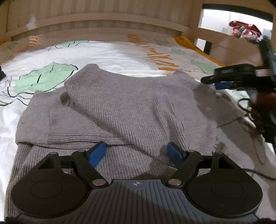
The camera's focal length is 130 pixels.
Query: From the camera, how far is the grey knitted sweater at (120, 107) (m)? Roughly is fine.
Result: 0.16 m
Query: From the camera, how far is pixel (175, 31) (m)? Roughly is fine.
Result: 0.97 m
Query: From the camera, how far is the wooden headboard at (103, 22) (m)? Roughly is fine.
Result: 0.83 m
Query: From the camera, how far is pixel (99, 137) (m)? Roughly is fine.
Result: 0.14 m
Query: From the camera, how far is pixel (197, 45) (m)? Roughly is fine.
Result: 0.95 m
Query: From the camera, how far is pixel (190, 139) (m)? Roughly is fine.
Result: 0.15 m
